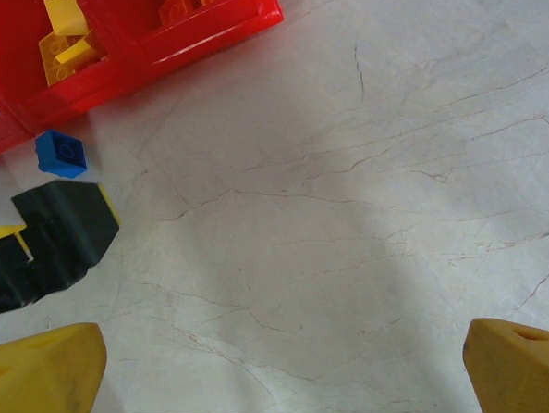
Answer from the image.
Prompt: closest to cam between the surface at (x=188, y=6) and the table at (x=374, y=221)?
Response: the table at (x=374, y=221)

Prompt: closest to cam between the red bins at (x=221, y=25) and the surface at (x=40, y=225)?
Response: the surface at (x=40, y=225)

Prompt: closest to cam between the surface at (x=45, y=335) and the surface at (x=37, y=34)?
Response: the surface at (x=45, y=335)

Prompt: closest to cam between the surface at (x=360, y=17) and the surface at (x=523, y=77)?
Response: the surface at (x=523, y=77)

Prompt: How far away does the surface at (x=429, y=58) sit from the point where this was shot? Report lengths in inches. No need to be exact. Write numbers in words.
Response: nine inches

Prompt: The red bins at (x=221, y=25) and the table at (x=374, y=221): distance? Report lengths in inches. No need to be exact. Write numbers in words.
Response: seven inches

